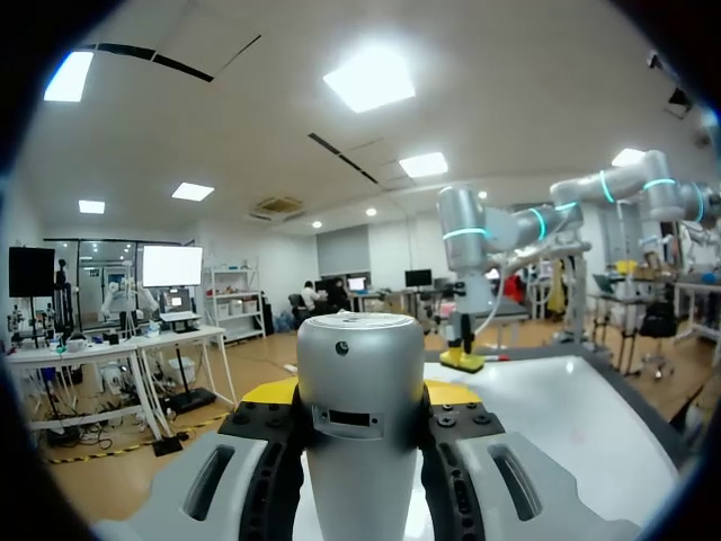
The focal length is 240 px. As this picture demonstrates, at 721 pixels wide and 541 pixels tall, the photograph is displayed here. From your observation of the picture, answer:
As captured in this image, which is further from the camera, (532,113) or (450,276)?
(450,276)

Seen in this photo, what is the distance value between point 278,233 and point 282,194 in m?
2.00

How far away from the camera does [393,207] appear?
190.49 inches

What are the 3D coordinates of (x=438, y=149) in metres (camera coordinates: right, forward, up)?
(0.946, 2.681, 1.682)

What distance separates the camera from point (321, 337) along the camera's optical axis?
78 mm

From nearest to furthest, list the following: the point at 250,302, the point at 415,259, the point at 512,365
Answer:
the point at 512,365, the point at 250,302, the point at 415,259

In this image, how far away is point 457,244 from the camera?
480 millimetres

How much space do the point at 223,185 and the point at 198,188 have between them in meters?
0.41

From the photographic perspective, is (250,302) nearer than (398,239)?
Yes

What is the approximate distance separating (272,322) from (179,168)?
3.87 metres

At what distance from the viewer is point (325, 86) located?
1510 millimetres

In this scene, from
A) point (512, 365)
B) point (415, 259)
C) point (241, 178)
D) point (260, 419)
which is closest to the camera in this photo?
point (260, 419)

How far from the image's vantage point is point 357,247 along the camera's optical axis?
19.009ft

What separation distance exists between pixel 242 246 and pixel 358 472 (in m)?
5.50

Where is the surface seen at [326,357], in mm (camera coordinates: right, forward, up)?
(-13, 76, -26)

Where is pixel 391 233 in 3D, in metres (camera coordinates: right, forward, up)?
(0.605, 5.602, 1.065)

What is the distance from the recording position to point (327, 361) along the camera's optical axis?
7.5 centimetres

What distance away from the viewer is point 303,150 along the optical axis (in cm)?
251.1

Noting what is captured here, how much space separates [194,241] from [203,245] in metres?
0.37

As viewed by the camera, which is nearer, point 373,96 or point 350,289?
point 373,96

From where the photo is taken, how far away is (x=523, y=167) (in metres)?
2.92

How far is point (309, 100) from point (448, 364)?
7.394 feet

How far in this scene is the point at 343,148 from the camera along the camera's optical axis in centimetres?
259.2
